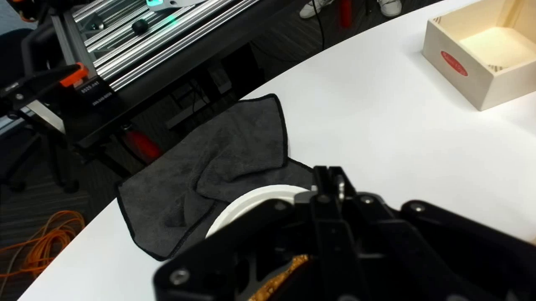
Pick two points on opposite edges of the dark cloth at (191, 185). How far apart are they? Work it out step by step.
Actual size ≈ 25.8 cm
Opposite edges: (125, 218), (286, 138)
Size in pixels = √((286 - 125)² + (218 - 138)²) = 180 px
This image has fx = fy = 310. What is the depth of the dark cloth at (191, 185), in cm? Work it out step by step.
Depth = focal length · actual size / size in pixels = 310 · 25.8 / 180 = 44.4 cm
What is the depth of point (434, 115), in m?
0.404
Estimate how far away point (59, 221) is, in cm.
156.8
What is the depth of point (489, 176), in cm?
34.2
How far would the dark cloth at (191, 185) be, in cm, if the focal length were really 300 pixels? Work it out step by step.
Depth = focal length · actual size / size in pixels = 300 · 25.8 / 180 = 43.0 cm
